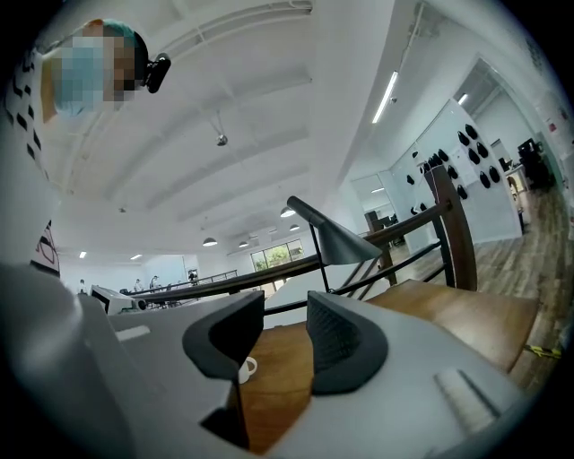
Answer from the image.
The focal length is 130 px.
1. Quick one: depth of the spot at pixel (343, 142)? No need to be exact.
7 ft.
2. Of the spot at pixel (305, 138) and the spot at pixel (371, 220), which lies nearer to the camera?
The spot at pixel (371, 220).
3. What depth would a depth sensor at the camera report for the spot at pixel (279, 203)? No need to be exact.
21 ft.
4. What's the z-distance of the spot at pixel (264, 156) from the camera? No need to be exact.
12 ft.
